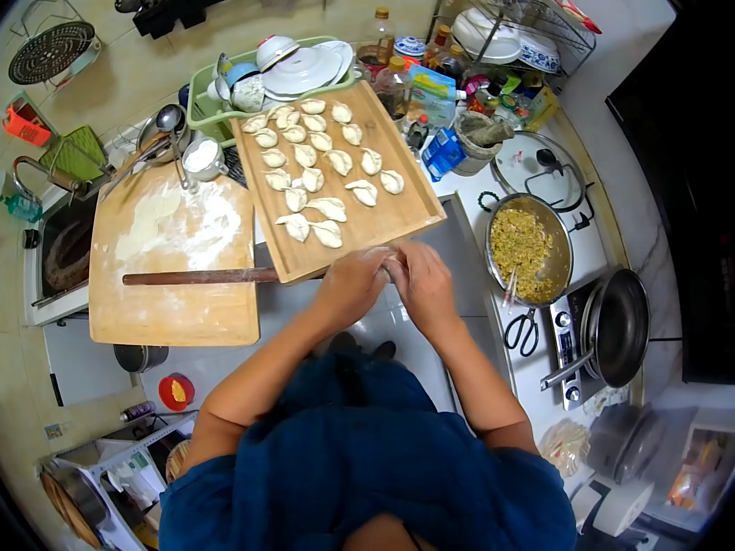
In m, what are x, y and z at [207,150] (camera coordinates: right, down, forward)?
(-0.401, -0.311, 0.574)

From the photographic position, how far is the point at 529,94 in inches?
29.19

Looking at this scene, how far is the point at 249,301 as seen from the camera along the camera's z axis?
0.603m

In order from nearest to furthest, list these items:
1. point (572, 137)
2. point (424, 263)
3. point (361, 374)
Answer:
1. point (424, 263)
2. point (361, 374)
3. point (572, 137)

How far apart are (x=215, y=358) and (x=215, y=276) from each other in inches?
43.10

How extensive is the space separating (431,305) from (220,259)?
0.514 meters

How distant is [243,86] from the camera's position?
0.547 metres

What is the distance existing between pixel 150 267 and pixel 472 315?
0.906m

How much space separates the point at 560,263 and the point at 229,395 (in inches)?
30.86

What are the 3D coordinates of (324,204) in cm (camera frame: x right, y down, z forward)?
(-7.8, -12.8, 49.8)

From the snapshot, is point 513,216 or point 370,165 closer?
point 370,165

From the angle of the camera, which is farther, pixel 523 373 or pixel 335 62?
pixel 523 373

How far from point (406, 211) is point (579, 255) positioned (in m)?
0.689

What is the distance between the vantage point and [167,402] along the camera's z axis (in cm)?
111.8

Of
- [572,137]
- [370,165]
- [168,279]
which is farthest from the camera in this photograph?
[572,137]

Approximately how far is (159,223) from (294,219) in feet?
1.483

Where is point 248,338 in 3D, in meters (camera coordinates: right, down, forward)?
(-0.272, 0.147, 0.600)

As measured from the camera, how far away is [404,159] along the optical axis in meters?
0.539

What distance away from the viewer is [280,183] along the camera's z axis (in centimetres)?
49.4

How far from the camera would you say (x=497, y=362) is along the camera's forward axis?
72.3 centimetres

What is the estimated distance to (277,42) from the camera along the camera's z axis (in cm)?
49.0

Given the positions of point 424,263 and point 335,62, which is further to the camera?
point 335,62

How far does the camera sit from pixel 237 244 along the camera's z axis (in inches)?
24.44
